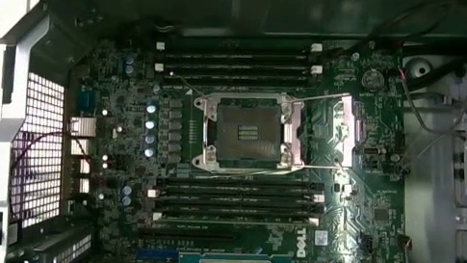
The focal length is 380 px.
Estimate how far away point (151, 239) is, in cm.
35.7
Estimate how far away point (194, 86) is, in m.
0.364
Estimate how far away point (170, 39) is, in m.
0.360
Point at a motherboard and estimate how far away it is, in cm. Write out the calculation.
Location: (255, 146)
Edge pixels: (71, 188), (404, 195)
Span in the image = sqrt((404 - 71)^2 + (195 - 188)^2) = 333 px
Actual span: about 30.6 cm
Depth = focal length * actual span / span in the image = 380 * 30.6 / 333 = 34.9 cm
